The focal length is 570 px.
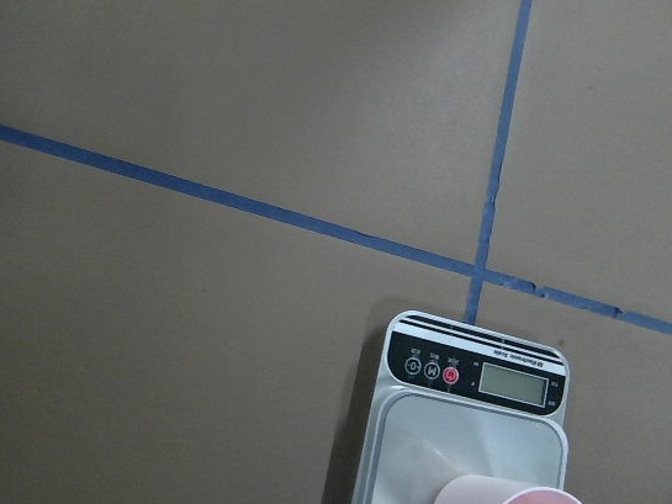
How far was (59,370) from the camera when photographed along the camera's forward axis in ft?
1.207

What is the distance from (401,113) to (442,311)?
0.157 m

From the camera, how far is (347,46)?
0.451 m

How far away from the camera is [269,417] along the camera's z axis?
39.6cm

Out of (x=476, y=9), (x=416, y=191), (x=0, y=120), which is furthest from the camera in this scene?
(x=476, y=9)

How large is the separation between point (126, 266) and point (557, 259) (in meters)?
0.334

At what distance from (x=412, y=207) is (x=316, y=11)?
0.555 ft

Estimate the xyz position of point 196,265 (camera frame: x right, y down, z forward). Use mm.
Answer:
(-97, 9, 399)

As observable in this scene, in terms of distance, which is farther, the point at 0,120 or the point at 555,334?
the point at 555,334

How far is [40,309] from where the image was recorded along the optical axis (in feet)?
1.215

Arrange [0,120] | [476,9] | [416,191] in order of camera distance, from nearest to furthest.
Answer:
[0,120] < [416,191] < [476,9]

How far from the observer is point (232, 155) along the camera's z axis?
416 mm

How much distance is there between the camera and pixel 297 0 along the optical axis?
17.57 inches

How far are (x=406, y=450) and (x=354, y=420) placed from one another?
4.5cm

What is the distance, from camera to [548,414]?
1.391 ft

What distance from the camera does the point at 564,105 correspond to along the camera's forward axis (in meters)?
0.492

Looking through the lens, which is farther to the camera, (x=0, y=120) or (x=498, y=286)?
(x=498, y=286)

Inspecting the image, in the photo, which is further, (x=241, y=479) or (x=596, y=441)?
(x=596, y=441)

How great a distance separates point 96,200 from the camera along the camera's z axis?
0.389 m

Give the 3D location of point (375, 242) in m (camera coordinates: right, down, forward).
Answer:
(0.030, -0.007, 0.434)

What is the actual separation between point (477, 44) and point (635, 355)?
0.289 metres

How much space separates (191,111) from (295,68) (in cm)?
8.6

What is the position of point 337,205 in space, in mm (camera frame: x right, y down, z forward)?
(1, -35, 431)
